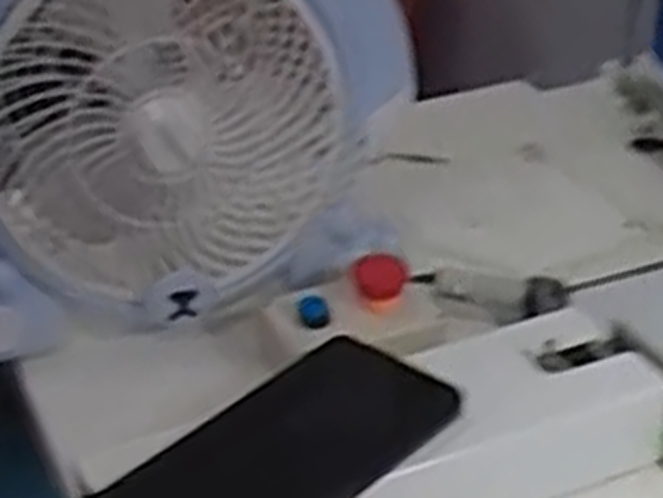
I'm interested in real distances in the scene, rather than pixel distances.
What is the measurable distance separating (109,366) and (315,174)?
15.6cm

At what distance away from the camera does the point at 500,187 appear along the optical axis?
877 millimetres

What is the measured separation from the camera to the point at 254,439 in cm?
53.1

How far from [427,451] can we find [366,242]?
0.599ft

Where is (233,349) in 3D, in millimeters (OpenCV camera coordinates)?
(-55, 56, 694)

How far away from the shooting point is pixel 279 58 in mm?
629

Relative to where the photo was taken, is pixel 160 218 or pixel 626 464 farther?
pixel 160 218

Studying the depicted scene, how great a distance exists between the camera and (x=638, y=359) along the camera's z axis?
0.582 meters

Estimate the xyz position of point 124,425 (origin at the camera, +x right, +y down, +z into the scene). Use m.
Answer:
(-0.118, 0.101, 0.703)

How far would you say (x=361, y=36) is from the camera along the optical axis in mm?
643

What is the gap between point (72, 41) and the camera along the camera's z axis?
0.588 m

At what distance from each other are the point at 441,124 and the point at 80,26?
0.377 metres

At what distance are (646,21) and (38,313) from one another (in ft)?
1.891

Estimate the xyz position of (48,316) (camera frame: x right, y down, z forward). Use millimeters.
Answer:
(-149, 36, 647)

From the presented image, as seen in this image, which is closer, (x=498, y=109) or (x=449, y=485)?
(x=449, y=485)

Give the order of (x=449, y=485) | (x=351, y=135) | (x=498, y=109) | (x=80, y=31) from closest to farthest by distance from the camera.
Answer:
(x=449, y=485) → (x=80, y=31) → (x=351, y=135) → (x=498, y=109)

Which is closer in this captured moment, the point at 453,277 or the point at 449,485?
the point at 449,485

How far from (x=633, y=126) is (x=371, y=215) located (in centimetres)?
29.7

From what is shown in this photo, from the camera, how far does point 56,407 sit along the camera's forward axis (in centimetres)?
68.4

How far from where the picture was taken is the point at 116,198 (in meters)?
0.626

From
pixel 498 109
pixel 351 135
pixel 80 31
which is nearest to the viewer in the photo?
pixel 80 31

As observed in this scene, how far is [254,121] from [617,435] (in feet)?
0.758

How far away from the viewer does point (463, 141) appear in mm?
900
